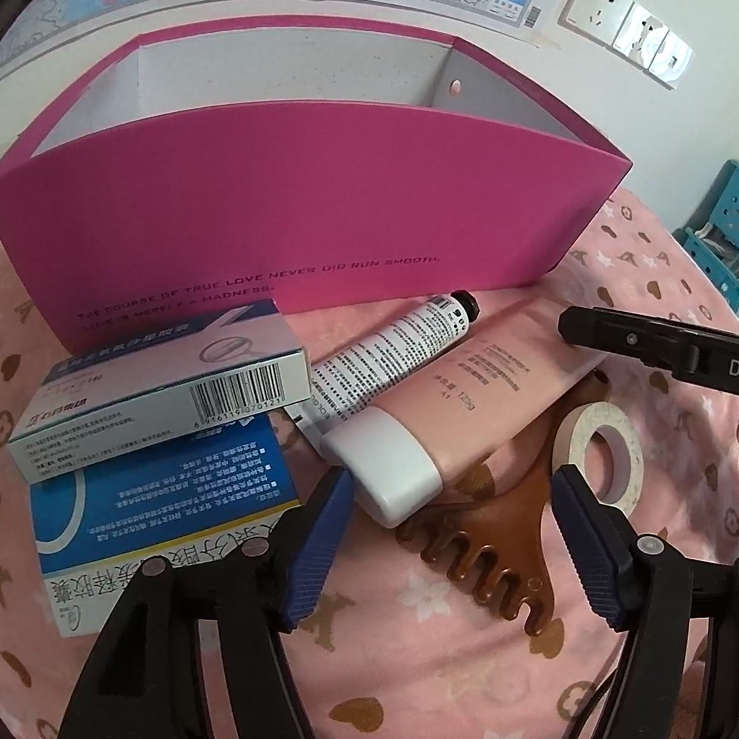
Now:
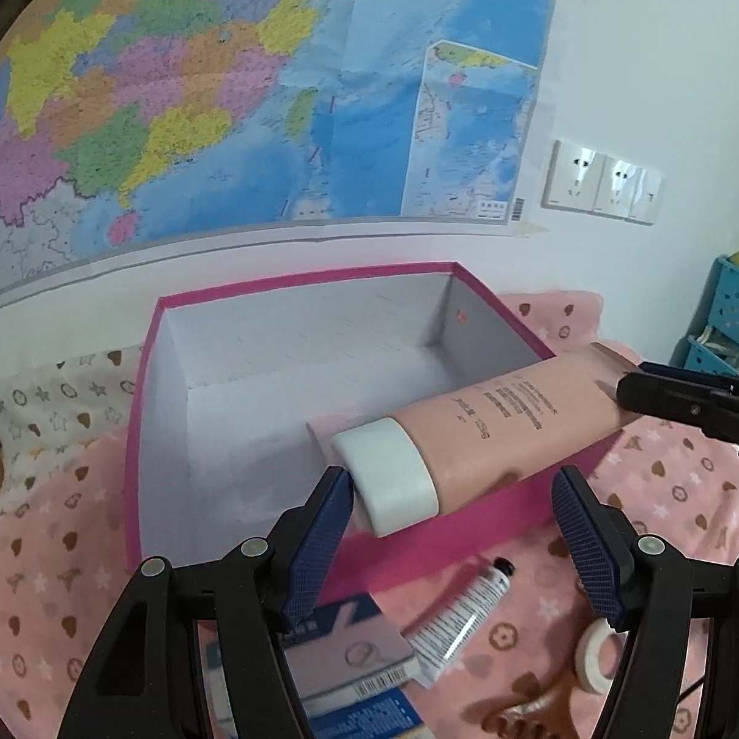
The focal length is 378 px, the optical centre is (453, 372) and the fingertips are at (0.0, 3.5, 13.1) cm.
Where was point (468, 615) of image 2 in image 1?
[403, 347]
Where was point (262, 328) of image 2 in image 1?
[237, 67]
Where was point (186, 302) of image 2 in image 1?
[164, 38]
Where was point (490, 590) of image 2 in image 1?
[440, 320]
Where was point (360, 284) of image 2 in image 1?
[353, 37]
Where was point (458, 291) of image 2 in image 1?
[456, 62]
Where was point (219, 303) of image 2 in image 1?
[197, 39]
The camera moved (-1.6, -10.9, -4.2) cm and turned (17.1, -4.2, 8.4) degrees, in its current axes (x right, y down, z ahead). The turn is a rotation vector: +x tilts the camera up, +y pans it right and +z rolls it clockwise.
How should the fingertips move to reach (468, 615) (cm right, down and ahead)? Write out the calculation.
Match in image 1: (403, 347)
Lens distortion: too large to triangulate
Depth ≈ 19.5 cm
Right of the camera ≈ 0.9 cm
Down from the camera ≈ 14.7 cm
From the fingertips = (right, down, depth) − fingertips = (0.9, 14.7, 19.5) − (0.0, 3.5, 13.1) = (0.9, 11.2, 6.4) cm
Between the fingers? no
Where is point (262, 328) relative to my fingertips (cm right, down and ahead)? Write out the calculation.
Match in image 1: (237, 67)
Lens distortion: too large to triangulate
Depth ≈ 30.3 cm
Right of the camera ≈ -16.9 cm
Down from the camera ≈ -3.9 cm
From the fingertips = (right, down, depth) − fingertips = (-16.9, -3.9, 30.3) − (0.0, 3.5, 13.1) = (-16.9, -7.4, 17.2) cm
Between the fingers? no
